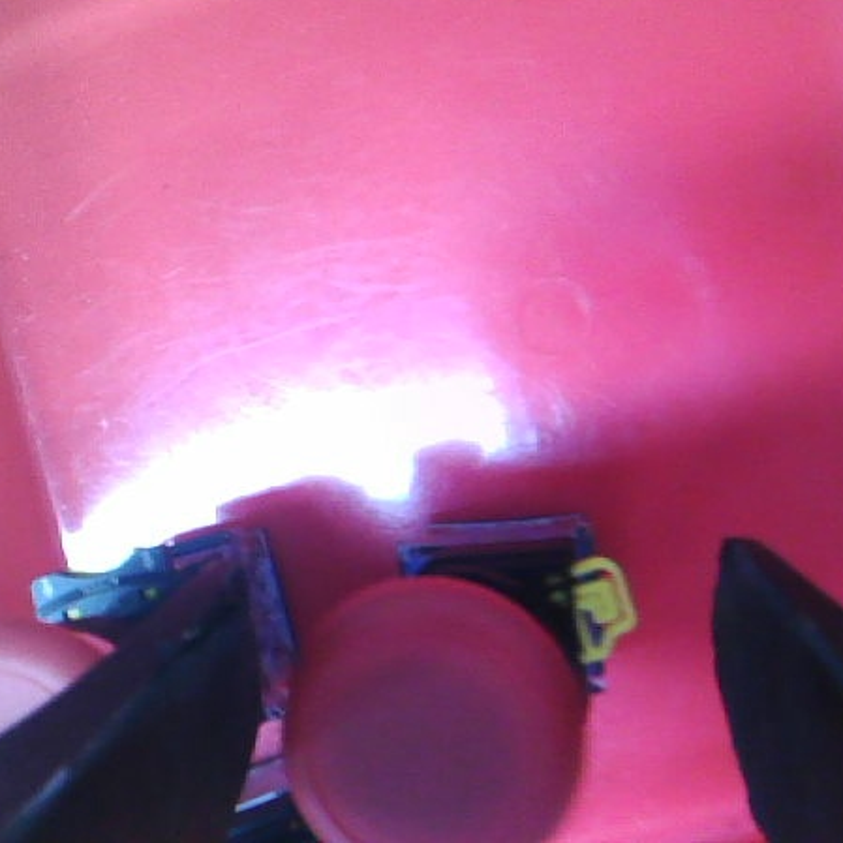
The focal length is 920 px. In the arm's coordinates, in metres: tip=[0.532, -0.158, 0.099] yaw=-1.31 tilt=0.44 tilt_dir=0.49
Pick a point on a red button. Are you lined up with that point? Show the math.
Red button: pixel (432, 708)
Going straight down, the gripper lands at: (498, 624)
Gap right in the picture ≈ -0.007 m
Gap up in the picture ≈ -0.008 m
Picture right, in the arm's axes = (cos(yaw), sin(yaw)) = (cos(-1.31), sin(-1.31)) = (0.258, -0.966)
Picture up, in the arm's axes = (-sin(yaw), cos(yaw)) = (0.966, 0.258)
Move = gap right × picture right + gap up × picture up = -0.007 × (0.258, -0.966) + (-0.008) × (0.966, 0.258) = (-0.010, 0.005) m
Target = tip + move = (0.532, -0.158) + (-0.010, 0.005) = (0.522, -0.153) m
Length of the move = √((-0.010)² + 0.005²) = 0.011 m
Lined up (within 0.02 m)? 0.011 < 0.02, so yes
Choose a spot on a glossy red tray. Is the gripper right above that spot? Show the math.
Glossy red tray: pixel (445, 226)
Going straight down, the gripper lands at: (498, 624)
Gap right in the picture ≈ -0.015 m
Gap up in the picture ≈ 0.067 m
Picture right, in the arm's axes = (cos(yaw), sin(yaw)) = (cos(-1.31), sin(-1.31)) = (0.258, -0.966)
Picture up, in the arm's axes = (-sin(yaw), cos(yaw)) = (0.966, 0.258)
Move = gap right × picture right + gap up × picture up = -0.015 × (0.258, -0.966) + 0.067 × (0.966, 0.258) = (0.061, 0.032) m
Target = tip + move = (0.532, -0.158) + (0.061, 0.032) = (0.593, -0.126) m
Length of the move = √(0.061² + 0.032²) = 0.069 m
Lined up (within 0.02 m)? 0.069 ≥ 0.02, so no
